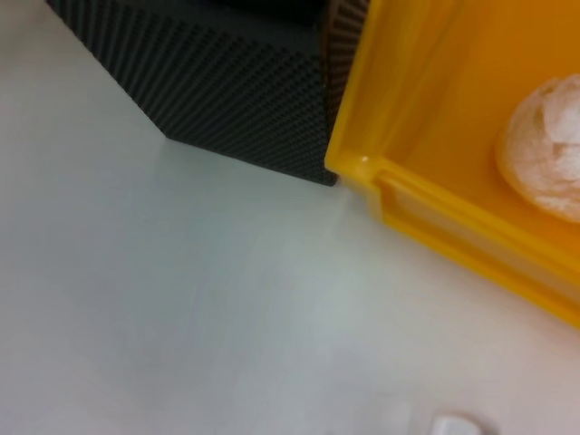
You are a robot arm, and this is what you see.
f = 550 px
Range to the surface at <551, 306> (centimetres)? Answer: ~16.0 centimetres.
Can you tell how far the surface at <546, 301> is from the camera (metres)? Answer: ~0.159 metres.
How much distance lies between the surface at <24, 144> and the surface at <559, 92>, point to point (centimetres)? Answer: ~19.4 centimetres.
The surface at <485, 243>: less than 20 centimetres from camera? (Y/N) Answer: Y.
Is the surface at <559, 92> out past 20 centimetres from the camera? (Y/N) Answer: N.
